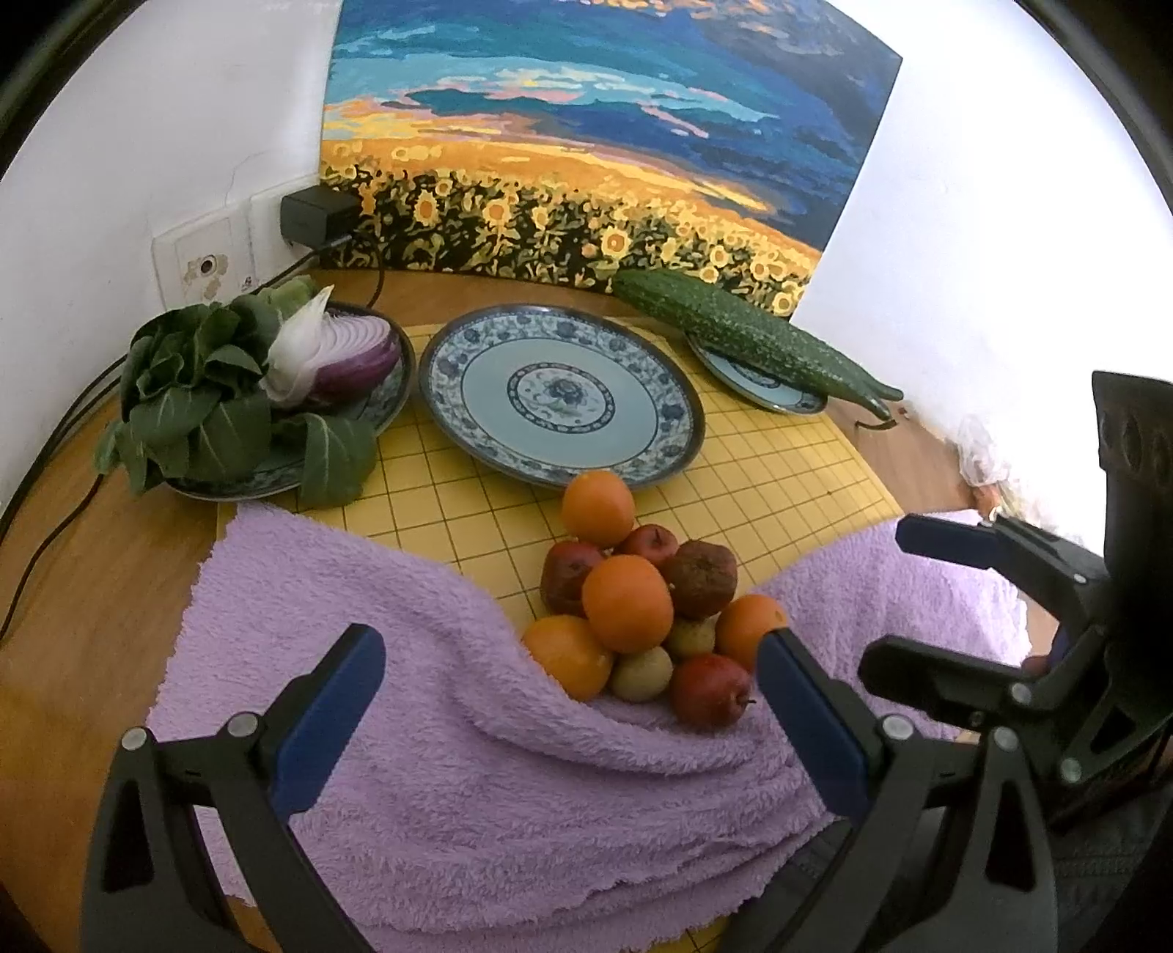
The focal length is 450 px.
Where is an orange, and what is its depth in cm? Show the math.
Location: (624, 590)
Edges: (609, 557), (645, 650)
Size in pixels = √((645 - 609)² + (650 - 557)²) = 100 px
Actual size ≈ 3.5 cm
Distance from the camera = focal length × actual size / size in pixels = 450 × 3.5 / 100 = 15.8 cm
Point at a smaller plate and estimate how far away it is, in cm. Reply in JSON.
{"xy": [767, 391], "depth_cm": 35.1}
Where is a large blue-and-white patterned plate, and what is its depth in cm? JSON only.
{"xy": [548, 395], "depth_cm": 27.4}
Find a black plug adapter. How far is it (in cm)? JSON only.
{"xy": [320, 216], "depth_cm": 25.9}
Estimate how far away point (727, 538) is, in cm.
24.2
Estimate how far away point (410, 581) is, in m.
0.17
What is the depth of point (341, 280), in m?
0.34
